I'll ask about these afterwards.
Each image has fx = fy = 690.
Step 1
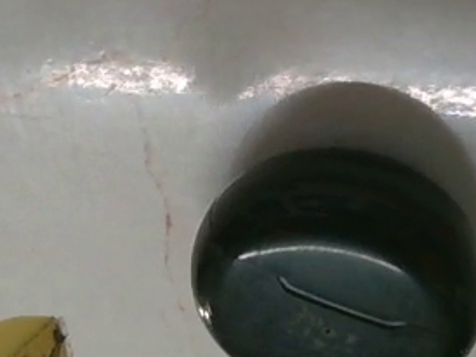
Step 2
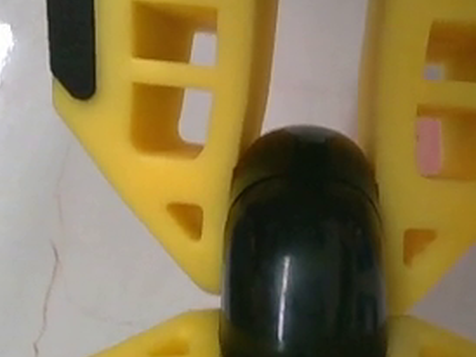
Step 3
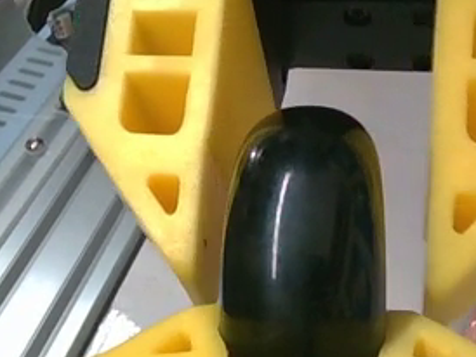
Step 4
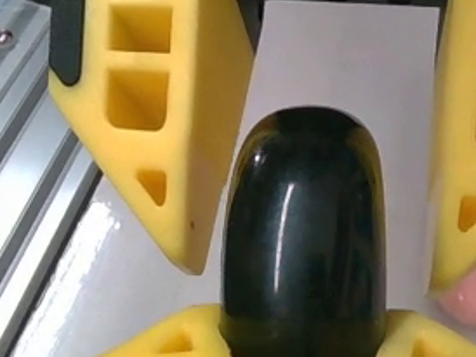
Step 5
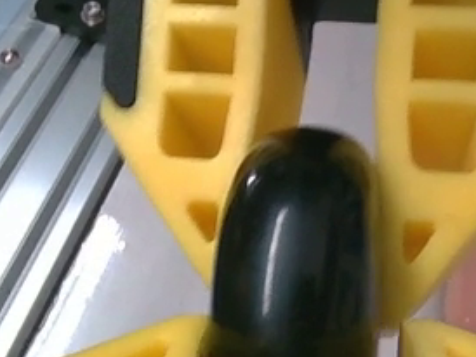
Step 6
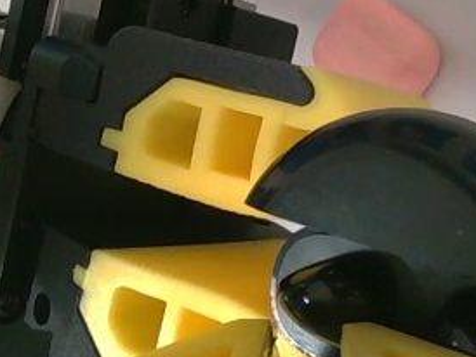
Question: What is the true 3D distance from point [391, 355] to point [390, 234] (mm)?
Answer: about 14 mm

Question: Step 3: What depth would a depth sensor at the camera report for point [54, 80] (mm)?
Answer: about 432 mm

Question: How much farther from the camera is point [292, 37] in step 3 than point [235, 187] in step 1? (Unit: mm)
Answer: 48 mm

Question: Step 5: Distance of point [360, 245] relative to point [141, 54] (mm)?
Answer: about 48 mm

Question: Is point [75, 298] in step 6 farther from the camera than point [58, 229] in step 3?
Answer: nope

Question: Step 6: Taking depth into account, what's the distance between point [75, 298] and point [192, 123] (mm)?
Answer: about 39 mm

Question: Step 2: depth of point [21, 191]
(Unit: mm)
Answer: about 271 mm

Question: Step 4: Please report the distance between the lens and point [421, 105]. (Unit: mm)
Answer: about 365 mm

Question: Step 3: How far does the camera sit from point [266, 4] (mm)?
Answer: about 142 mm

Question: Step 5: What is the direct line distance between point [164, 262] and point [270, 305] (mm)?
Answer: about 245 mm

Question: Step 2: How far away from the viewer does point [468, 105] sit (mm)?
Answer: about 84 mm

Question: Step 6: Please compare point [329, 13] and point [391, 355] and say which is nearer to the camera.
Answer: point [391, 355]

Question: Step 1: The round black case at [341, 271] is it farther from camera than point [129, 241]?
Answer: nope

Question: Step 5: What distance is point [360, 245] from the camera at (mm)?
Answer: about 83 mm

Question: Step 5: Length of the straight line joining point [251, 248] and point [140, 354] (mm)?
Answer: about 18 mm

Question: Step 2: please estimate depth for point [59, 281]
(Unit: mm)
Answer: about 265 mm

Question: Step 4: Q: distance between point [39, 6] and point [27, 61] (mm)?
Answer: about 40 mm

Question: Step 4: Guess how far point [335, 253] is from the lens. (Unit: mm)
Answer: about 79 mm

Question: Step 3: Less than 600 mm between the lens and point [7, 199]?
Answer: yep

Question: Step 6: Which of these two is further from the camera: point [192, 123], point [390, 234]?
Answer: point [192, 123]

